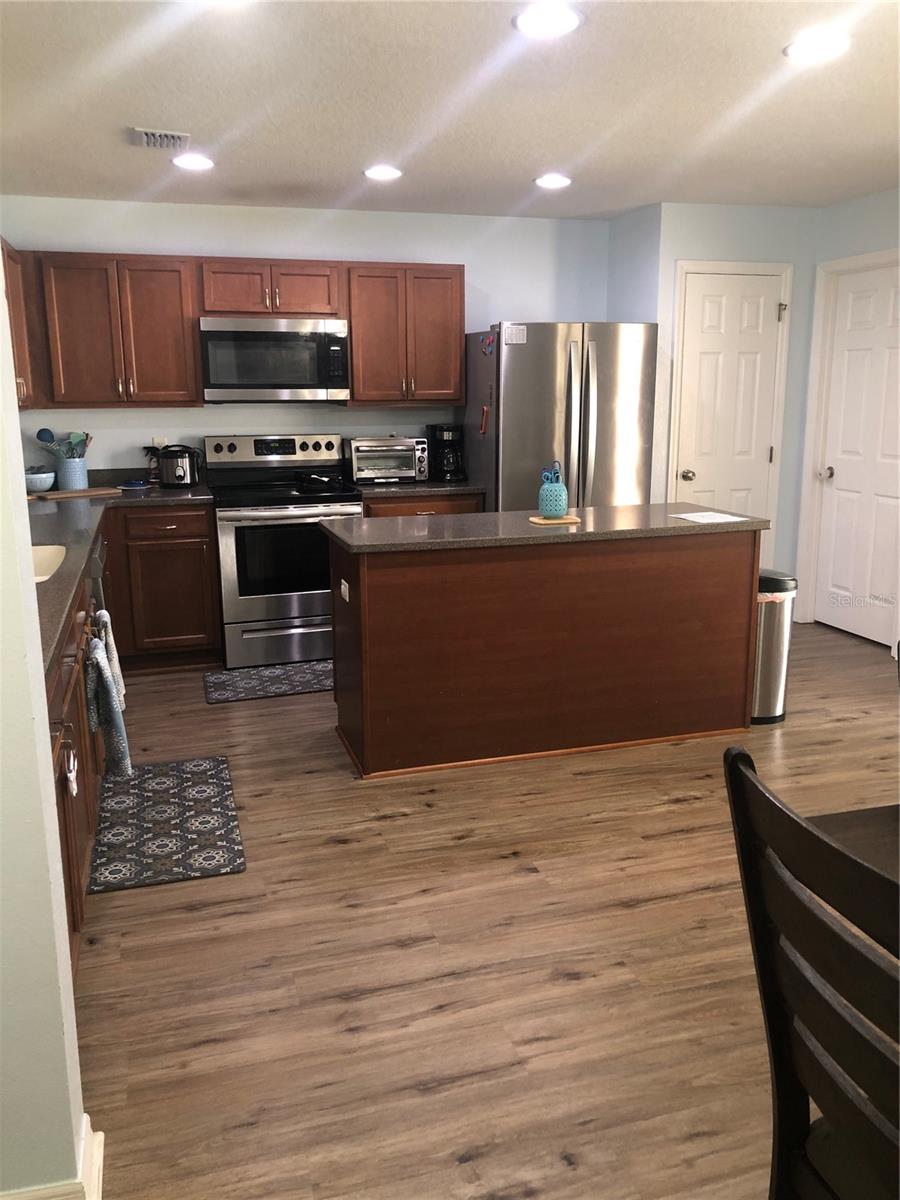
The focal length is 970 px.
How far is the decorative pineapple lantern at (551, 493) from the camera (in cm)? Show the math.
Endpoints: (553, 461), (553, 519)
Physical span: about 24.4 cm
Apparent span = 519 - 461 = 58 px
Depth = focal length * physical span / apparent span = 970 * 24.4 / 58 = 408.1 cm
